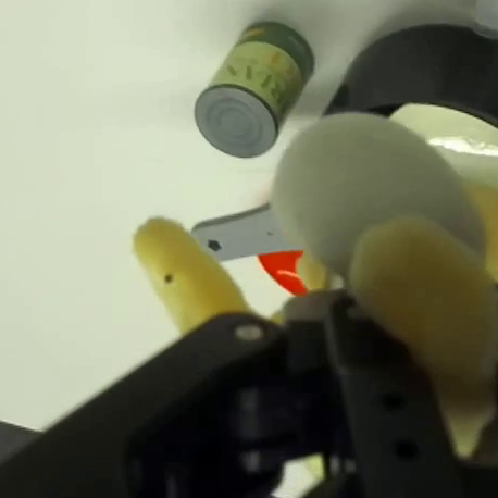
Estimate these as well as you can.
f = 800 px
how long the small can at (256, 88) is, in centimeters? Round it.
7
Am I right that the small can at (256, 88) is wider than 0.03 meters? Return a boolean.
True
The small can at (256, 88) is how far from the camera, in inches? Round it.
15
